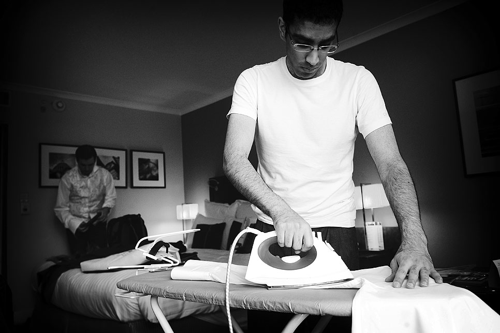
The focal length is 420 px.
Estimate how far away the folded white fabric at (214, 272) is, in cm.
100.9
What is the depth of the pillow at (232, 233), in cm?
415.2
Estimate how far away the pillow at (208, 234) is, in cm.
430.9
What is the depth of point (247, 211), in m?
4.35
